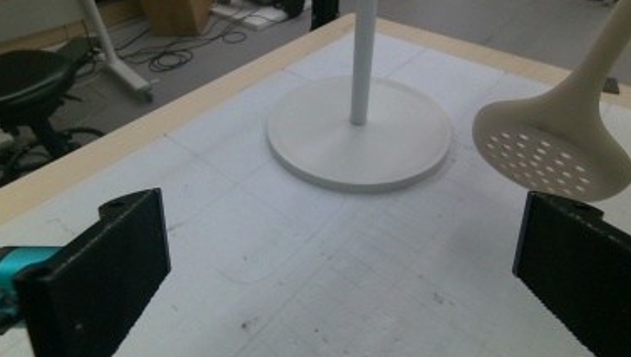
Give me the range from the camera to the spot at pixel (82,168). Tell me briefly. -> 397 mm or so.
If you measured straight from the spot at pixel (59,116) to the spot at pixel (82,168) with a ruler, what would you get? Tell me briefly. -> It's about 1451 mm.
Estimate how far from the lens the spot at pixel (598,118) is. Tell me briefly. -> Estimated at 210 mm.
